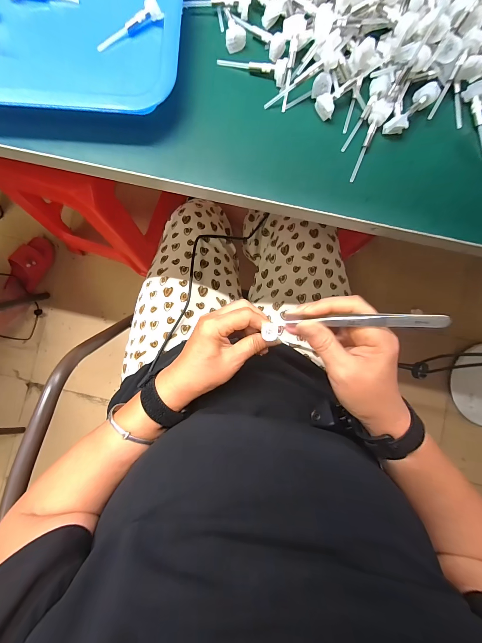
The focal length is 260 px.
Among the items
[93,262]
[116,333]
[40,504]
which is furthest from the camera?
[93,262]

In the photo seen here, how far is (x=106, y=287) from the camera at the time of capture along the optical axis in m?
0.938

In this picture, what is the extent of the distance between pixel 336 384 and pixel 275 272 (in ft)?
1.009

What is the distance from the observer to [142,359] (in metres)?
0.430

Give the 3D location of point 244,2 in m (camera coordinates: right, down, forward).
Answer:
(0.001, -0.300, 0.248)

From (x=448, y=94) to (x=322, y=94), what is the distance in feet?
0.400

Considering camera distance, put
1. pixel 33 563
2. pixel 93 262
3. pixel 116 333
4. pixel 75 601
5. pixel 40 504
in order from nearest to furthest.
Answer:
pixel 75 601 < pixel 33 563 < pixel 40 504 < pixel 116 333 < pixel 93 262

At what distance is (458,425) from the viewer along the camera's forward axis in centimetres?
96.6

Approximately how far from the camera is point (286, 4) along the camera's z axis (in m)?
0.239

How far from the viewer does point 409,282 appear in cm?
94.2

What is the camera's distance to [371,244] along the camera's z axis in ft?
3.162

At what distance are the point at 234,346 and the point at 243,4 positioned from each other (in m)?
0.327

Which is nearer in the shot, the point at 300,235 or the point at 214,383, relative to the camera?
the point at 214,383

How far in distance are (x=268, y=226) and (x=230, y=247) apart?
100 mm

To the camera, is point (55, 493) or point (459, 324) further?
point (459, 324)

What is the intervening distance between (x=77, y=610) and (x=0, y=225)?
1257 millimetres

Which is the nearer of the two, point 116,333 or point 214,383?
point 214,383

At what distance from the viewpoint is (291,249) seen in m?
0.508

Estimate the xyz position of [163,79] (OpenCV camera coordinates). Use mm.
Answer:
(-66, -201, 215)

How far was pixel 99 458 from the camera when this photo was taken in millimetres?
256

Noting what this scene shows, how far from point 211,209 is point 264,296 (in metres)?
0.220

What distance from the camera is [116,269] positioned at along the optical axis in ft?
3.049

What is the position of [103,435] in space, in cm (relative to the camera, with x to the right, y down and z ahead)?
(-14.7, 12.0, 26.6)
